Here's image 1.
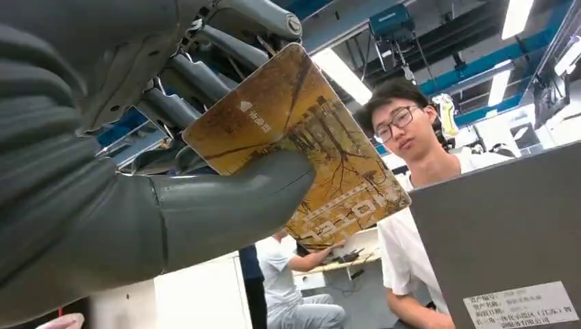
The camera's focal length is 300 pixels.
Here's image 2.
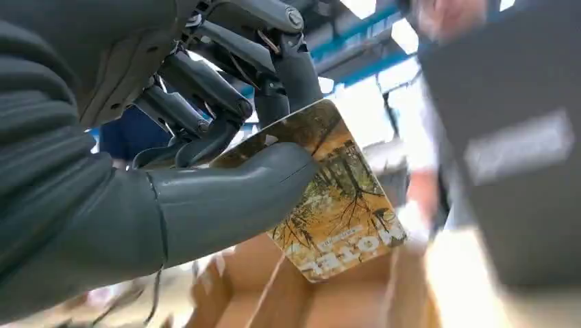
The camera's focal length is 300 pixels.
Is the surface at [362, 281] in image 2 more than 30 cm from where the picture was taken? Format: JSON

{"answer": false}

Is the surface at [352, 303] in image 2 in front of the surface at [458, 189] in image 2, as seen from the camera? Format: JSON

{"answer": true}

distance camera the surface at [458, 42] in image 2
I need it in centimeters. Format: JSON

{"answer_cm": 23.6}

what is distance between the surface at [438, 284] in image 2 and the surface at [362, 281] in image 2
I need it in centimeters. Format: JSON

{"answer_cm": 15.6}

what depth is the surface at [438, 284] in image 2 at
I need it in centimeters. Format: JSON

{"answer_cm": 35.1}

